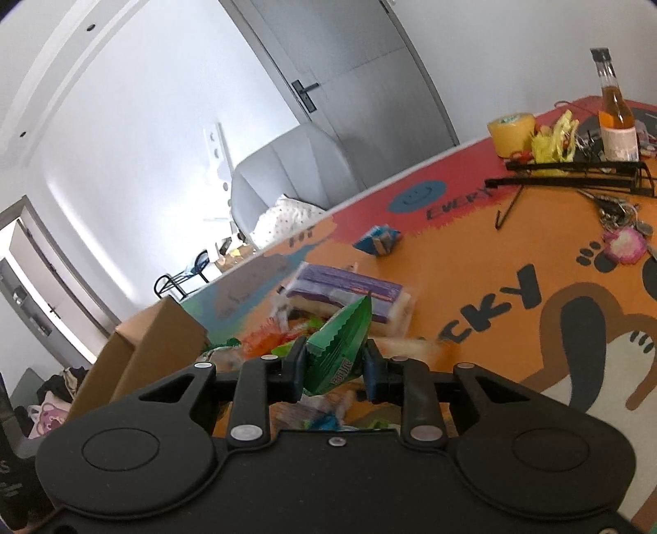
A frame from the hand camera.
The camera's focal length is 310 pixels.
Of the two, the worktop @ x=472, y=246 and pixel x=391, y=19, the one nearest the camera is the worktop @ x=472, y=246.
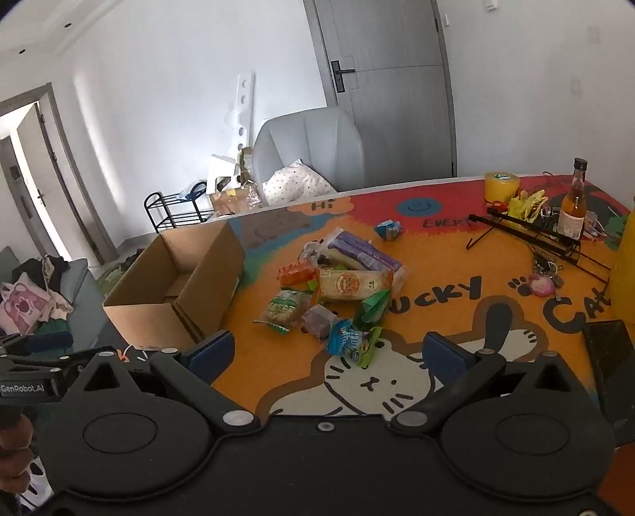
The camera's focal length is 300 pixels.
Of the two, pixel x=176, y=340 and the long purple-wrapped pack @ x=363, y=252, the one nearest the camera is pixel x=176, y=340.
